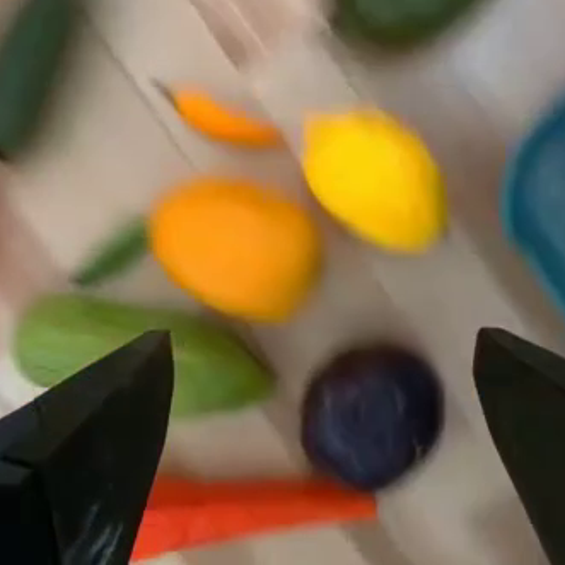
Confirm or deny: the purple round at (369, 415) is wider than 4 inches. nope
